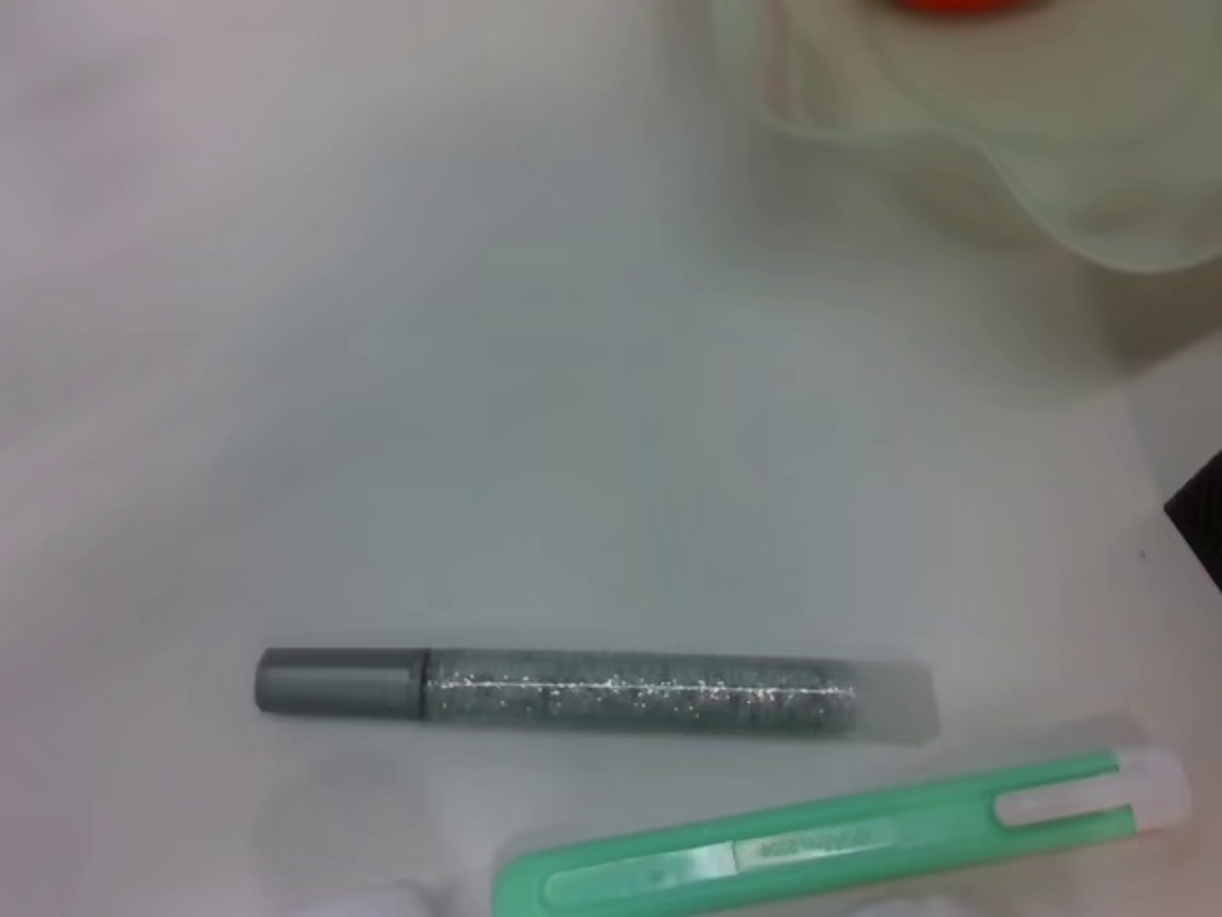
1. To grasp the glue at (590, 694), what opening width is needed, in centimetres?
1.5 centimetres
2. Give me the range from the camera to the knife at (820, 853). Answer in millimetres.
210 millimetres
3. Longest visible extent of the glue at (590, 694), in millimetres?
132 millimetres
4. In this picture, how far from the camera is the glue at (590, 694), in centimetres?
22.1 centimetres
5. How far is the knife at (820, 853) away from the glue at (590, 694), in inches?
2.0 inches
